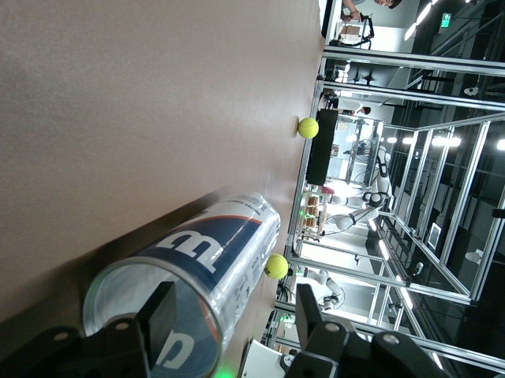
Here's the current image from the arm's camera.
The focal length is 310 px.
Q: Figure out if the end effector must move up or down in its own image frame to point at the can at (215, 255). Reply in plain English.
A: Camera frame says up.
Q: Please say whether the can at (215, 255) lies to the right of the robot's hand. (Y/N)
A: N
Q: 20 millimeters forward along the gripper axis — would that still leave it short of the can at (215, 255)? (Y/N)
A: N
